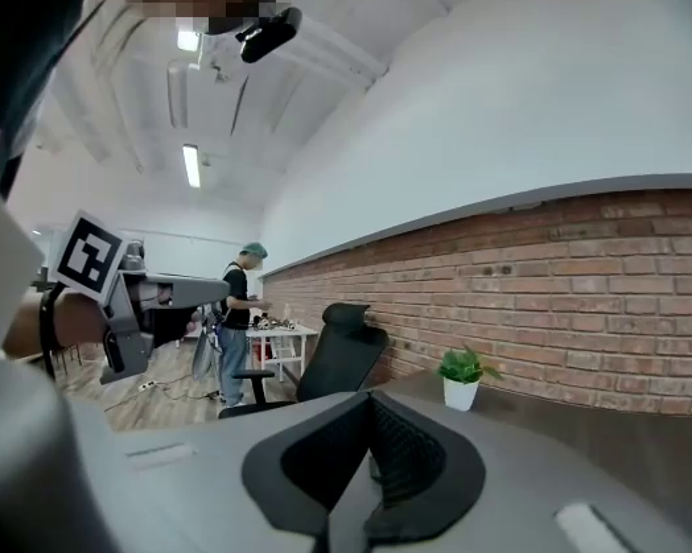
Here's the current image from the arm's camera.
* **the surface at <304, 119> observed depth:** 2.01 meters
* **distance from the surface at <207, 152> to the surface at <229, 217>:** 1.59 meters
* **the surface at <242, 240> z distance from camera:** 4.05 meters
* **the surface at <229, 217> distance from lens:** 3.93 meters
* **the surface at <207, 152> z-depth:** 2.51 meters
